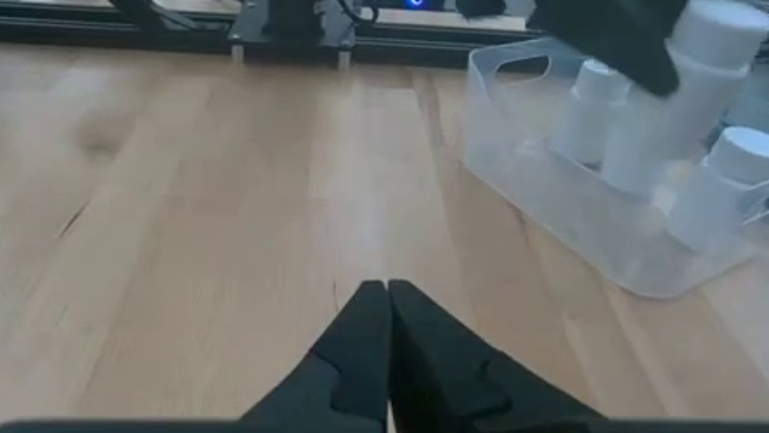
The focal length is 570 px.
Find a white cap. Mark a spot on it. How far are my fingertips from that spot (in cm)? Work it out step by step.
Where the fingertips would meet: pixel (385, 329), depth ≈ 10.9 cm
White cap: pixel (721, 30), depth ≈ 26.7 cm
Forward = object depth - fingertip depth = 26.7 - 10.9 = 15.8 cm
Right of the fingertips ≈ 17.5 cm
Down from the fingertips ≈ -11.4 cm
Total distance = √(forward² + right² + down²) = √(15.8² + 17.5² + (-11.4)²) = 26.2 cm
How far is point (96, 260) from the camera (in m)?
0.325
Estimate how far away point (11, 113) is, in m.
0.464
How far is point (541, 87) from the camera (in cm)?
49.5
